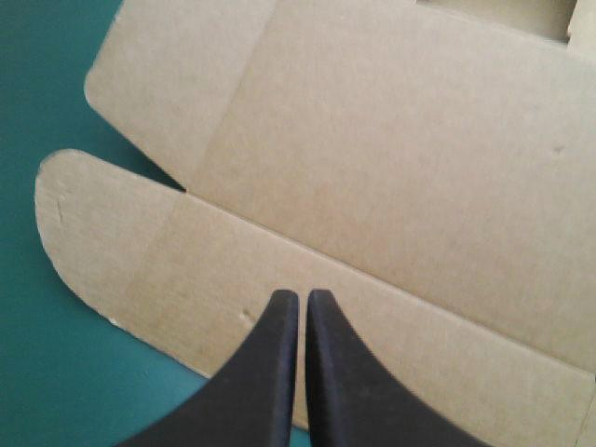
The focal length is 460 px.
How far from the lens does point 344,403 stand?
0.07 meters

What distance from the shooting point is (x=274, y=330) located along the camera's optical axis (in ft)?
0.31

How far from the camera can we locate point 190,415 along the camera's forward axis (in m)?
0.07

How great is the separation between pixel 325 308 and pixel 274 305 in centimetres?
1.2

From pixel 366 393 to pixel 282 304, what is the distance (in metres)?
0.04

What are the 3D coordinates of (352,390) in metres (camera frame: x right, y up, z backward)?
(0.009, -0.030, -0.075)

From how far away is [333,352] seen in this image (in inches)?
3.43

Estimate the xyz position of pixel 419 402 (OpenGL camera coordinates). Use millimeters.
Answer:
(19, -31, -73)

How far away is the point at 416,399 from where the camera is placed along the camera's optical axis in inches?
2.81

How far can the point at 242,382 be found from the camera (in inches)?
3.01

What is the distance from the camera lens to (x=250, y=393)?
73mm

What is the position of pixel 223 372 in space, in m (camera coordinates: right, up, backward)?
(-0.013, -0.030, -0.080)

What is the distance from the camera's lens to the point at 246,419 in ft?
0.21

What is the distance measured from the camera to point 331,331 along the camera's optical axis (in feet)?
0.31
